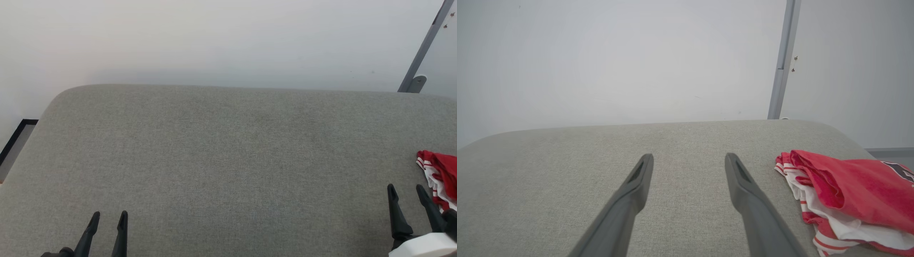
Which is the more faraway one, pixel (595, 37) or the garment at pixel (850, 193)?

pixel (595, 37)

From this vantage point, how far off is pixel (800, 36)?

approximately 55.9 centimeters

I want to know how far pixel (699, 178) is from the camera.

approximately 28.1 centimeters

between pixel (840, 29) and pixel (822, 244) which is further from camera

pixel (840, 29)

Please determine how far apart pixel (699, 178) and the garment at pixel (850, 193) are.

approximately 18.3 centimeters

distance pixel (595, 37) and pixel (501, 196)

approximately 49.3 centimeters

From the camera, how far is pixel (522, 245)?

approximately 21.5 centimeters

